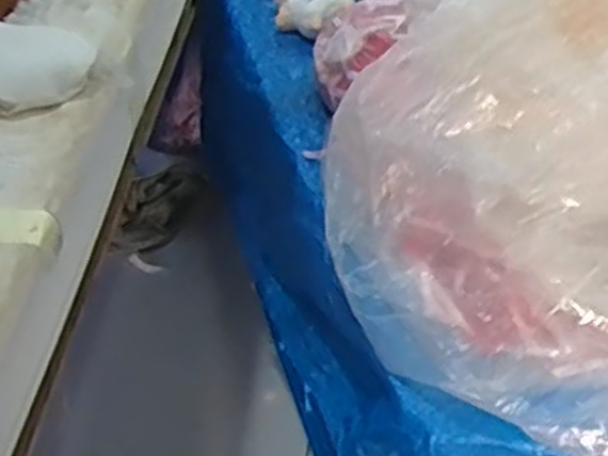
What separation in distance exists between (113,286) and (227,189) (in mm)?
287

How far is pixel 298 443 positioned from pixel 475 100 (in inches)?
28.50

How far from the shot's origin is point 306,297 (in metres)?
1.059

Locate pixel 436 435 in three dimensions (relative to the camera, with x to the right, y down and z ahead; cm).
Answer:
(12.4, 19.5, 79.2)

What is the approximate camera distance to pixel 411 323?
2.724ft

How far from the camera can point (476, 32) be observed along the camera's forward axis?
85.2cm

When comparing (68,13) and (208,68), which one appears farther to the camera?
(208,68)

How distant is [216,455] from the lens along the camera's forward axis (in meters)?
1.356

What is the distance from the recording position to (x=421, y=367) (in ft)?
2.668

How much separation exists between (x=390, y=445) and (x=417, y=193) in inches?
10.07

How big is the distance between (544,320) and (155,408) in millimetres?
825

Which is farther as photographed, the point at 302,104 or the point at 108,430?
the point at 108,430

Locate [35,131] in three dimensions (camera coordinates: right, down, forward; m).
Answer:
(-0.271, -0.097, 0.808)

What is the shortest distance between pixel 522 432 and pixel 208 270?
874mm

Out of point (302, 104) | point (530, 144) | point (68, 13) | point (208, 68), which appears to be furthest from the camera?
point (208, 68)

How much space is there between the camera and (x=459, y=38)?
0.858 m

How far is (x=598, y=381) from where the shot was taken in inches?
30.25

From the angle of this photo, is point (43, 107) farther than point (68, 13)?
No

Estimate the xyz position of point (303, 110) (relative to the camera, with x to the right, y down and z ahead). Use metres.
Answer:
(-0.001, -0.162, 1.121)

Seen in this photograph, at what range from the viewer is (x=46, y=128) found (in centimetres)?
81.3

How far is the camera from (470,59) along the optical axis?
0.847m

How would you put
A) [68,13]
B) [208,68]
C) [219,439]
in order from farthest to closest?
[208,68] > [219,439] > [68,13]

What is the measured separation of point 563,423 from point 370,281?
0.748 feet
